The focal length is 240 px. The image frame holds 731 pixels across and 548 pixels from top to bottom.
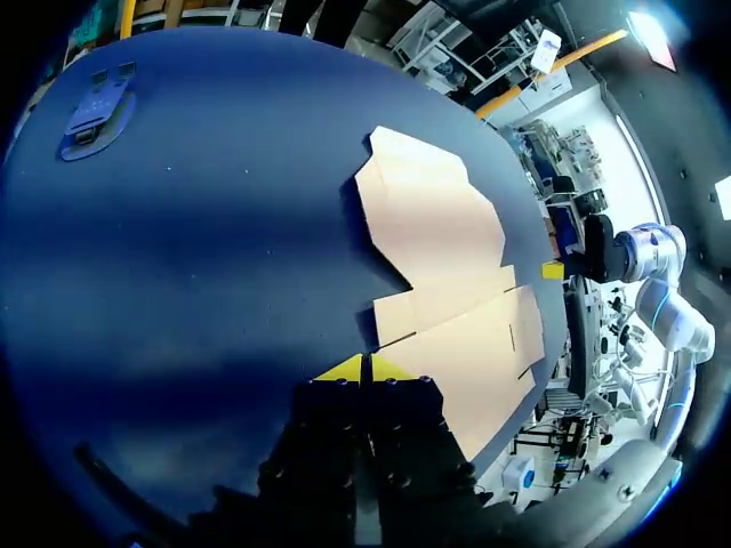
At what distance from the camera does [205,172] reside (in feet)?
0.434

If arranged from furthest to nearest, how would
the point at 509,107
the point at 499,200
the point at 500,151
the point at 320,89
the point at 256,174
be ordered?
the point at 509,107 > the point at 500,151 > the point at 499,200 > the point at 320,89 > the point at 256,174

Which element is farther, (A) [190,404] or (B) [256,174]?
(B) [256,174]

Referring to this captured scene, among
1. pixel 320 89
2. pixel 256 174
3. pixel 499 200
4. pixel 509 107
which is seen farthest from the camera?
pixel 509 107

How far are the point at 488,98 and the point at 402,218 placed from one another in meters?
3.984

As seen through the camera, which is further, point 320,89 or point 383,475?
point 320,89

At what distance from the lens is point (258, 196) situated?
153 millimetres

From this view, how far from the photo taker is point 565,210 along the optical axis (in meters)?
3.021

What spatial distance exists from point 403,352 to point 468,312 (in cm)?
10.4

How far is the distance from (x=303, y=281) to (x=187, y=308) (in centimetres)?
7.8

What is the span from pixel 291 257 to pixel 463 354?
19.1 cm

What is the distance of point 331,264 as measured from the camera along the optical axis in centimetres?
17.1

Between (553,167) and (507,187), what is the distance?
410.2 cm

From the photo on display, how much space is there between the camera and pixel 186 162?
0.125m

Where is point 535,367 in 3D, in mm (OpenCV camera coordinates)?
(310, 183, 340)

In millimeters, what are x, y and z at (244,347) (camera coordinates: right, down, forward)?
(-73, 47, 124)

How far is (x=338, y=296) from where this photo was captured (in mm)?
168

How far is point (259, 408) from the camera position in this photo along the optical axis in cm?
11.8

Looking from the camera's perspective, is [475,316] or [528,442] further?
[528,442]

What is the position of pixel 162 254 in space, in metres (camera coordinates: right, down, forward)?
(-0.124, -0.009, 0.107)

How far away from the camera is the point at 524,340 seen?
0.317 metres

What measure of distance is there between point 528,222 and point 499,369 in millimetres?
391

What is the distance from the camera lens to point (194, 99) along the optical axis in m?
0.132
